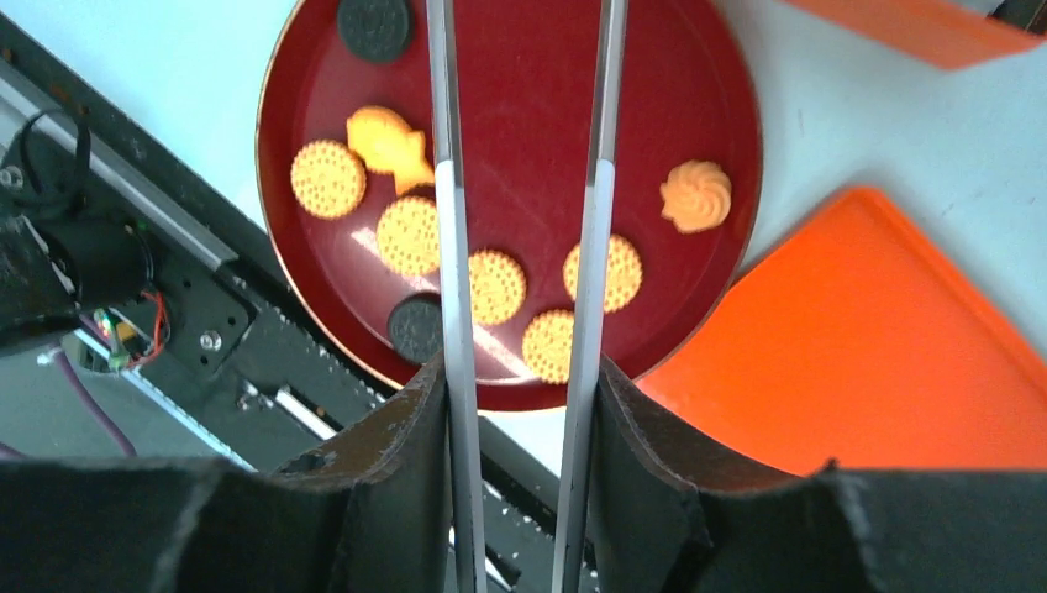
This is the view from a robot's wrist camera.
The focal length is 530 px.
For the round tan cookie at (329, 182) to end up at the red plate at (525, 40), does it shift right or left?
right

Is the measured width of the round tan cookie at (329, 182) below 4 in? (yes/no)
yes

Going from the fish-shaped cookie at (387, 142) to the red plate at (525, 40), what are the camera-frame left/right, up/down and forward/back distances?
3.3 in right, 2.3 in up and 0.3 in back

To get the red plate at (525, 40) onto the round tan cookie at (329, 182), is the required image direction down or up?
down

